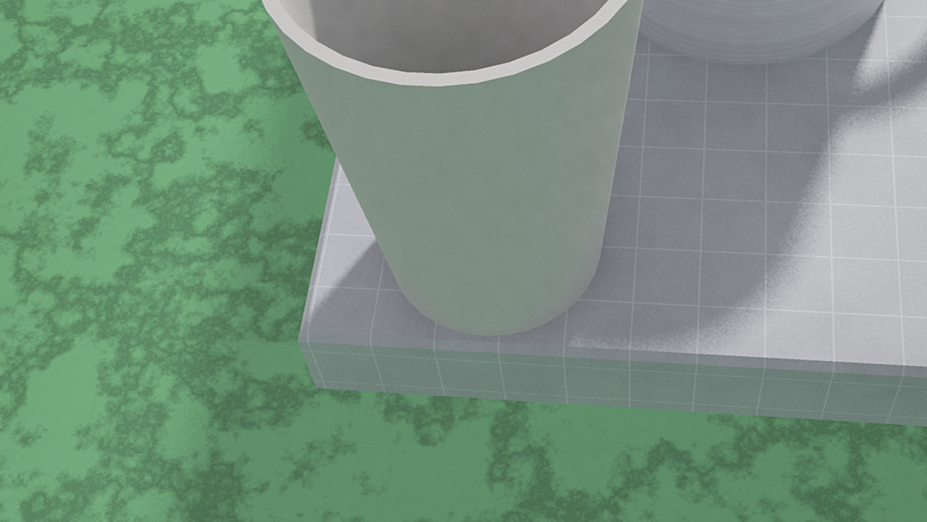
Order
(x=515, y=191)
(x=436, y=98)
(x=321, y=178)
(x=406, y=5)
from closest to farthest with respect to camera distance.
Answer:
(x=436, y=98), (x=515, y=191), (x=406, y=5), (x=321, y=178)

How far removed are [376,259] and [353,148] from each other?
85 mm

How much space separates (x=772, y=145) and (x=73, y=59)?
3.942 feet

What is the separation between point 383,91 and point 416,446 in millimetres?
942

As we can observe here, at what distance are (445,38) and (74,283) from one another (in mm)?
1030

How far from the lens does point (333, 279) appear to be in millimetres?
370

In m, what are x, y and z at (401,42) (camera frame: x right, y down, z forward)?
(-0.015, -0.053, 0.341)

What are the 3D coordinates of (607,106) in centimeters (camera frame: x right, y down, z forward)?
(3.0, -3.2, 28.9)

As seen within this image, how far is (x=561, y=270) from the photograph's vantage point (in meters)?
0.34

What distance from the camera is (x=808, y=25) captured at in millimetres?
384

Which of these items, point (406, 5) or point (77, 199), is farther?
point (77, 199)

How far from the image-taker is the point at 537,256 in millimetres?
322

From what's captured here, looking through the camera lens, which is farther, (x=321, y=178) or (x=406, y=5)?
(x=321, y=178)

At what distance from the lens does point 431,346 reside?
1.175ft

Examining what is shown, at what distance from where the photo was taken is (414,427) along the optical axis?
3.917 ft

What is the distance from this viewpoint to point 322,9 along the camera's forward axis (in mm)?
311

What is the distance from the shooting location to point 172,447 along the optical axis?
3.956ft

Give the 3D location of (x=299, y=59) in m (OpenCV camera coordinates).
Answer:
(-0.032, -0.039, 0.271)

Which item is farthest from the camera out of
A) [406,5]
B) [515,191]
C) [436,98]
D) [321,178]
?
[321,178]

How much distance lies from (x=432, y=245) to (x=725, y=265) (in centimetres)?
8.7

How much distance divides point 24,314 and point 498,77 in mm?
1122

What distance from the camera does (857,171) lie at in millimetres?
373
